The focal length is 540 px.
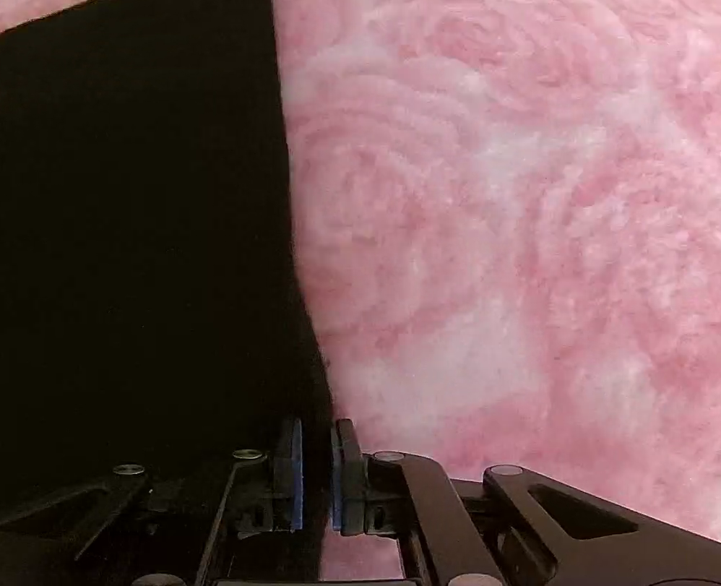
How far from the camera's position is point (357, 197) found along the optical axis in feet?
0.677

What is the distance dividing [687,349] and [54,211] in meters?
0.243

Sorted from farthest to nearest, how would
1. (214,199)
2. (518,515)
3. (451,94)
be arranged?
(451,94) > (214,199) > (518,515)

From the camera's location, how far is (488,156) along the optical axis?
0.209 metres

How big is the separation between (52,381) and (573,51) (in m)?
0.270

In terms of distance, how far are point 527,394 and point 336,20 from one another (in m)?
0.215

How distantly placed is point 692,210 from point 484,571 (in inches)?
7.33

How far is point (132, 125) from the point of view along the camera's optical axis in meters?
0.205

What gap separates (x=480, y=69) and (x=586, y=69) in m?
0.054

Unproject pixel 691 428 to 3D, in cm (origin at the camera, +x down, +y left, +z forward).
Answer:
(4.4, -11.1, 14.9)

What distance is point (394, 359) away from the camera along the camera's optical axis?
0.174 meters

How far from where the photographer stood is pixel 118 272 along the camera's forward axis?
0.569 feet

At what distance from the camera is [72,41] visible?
0.235 metres

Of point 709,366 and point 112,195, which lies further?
point 112,195

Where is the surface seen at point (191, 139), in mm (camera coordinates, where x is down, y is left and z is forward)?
(-62, 67, 200)

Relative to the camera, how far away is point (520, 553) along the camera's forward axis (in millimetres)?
68

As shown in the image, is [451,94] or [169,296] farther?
[451,94]

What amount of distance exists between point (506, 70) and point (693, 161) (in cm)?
9.7

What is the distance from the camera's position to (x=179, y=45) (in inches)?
8.84

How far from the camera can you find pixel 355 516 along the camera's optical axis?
0.094 meters

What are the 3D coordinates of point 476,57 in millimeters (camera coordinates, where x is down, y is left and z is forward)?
(-114, -58, 238)

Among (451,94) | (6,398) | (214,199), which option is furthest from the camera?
(451,94)

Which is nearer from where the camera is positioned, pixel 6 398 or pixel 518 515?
pixel 518 515
